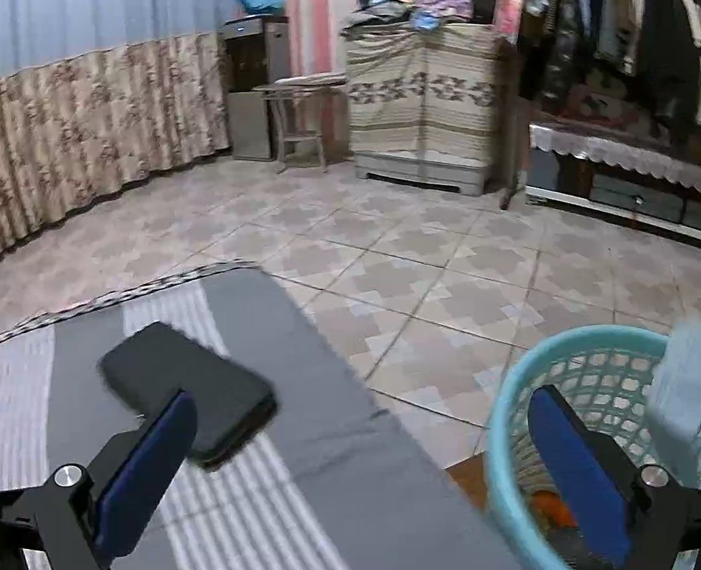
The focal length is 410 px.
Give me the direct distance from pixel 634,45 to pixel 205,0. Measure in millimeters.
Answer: roughly 2709 mm
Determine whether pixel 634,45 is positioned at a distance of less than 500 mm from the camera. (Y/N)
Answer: N
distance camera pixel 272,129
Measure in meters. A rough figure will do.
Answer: roughly 2.63 m
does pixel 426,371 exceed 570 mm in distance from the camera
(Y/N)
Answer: Y
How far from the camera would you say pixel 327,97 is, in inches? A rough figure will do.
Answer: roughly 95 in
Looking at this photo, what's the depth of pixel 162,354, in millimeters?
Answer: roughly 307 mm
